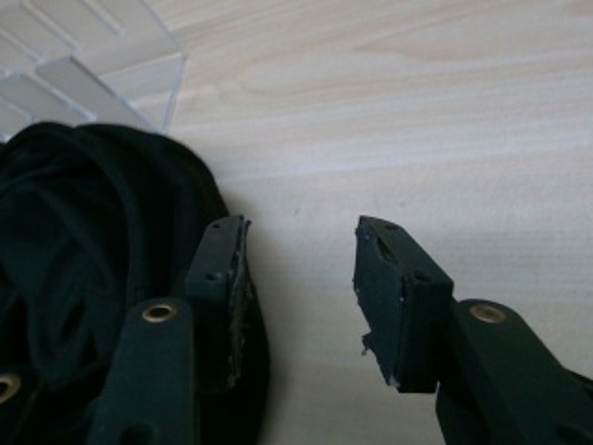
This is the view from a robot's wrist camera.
Operator: Which object has the greater depth, the point at (x=264, y=395) or the point at (x=314, y=125)?
Robot: point at (x=314, y=125)
Operator: What's nearer the camera in this picture, the point at (x=282, y=95) or the point at (x=521, y=58)?
Robot: point at (x=521, y=58)
Operator: Please compute the straight-line distance between the point at (x=282, y=95) and the black fabric at (x=32, y=258). (Unit: metres) Round it. Just the number.
Robot: 0.14
Operator: How far apart are the point at (x=314, y=125) and the point at (x=340, y=180) in real space, point to point in metres? Round it. Just the number.
Robot: 0.04
Operator: Need the farther of the black fabric at (x=32, y=258) and the point at (x=386, y=58) from the camera.
Robot: point at (x=386, y=58)
Operator: Range to the point at (x=340, y=180) in metres? Round it. Just the number.
Robot: 0.18
